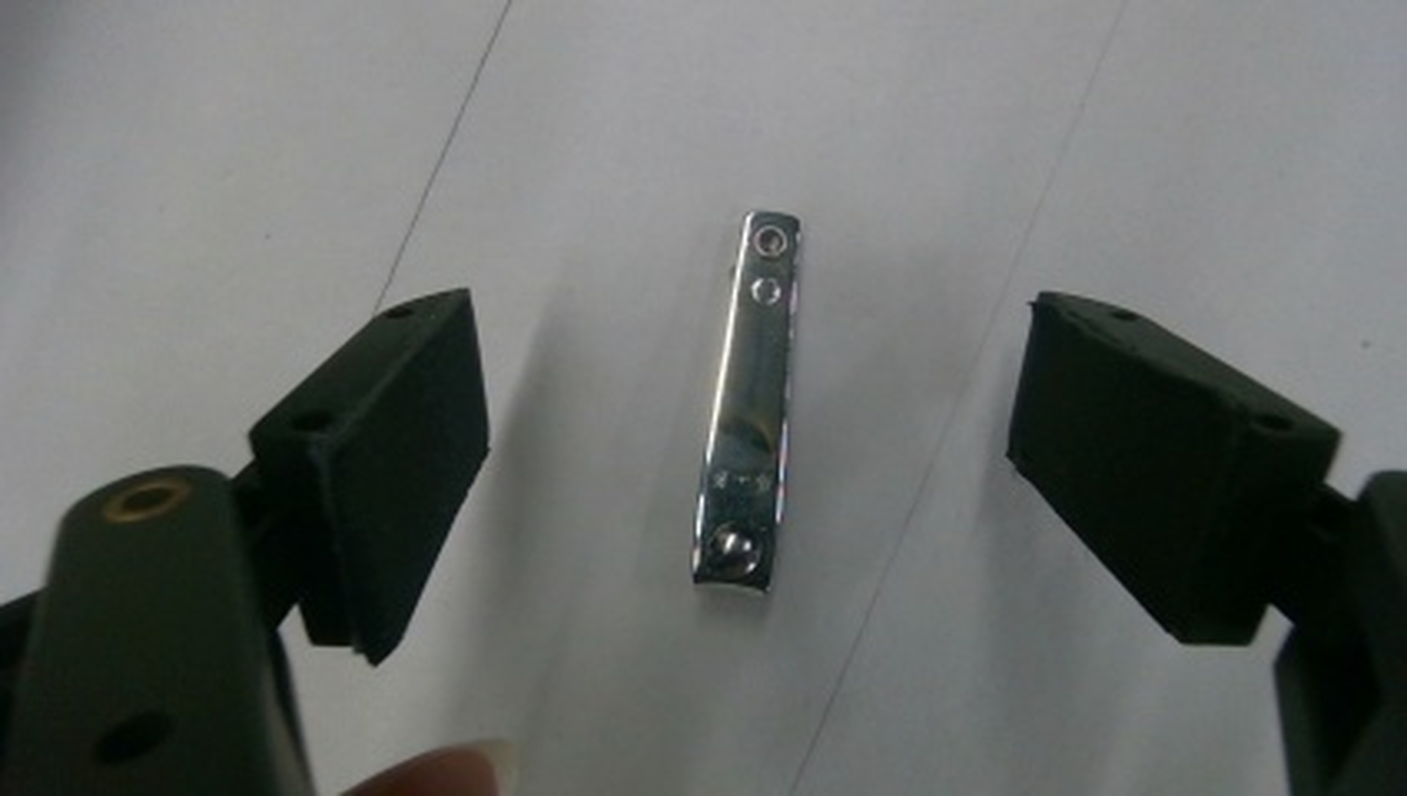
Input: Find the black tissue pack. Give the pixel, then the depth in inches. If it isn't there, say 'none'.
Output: none
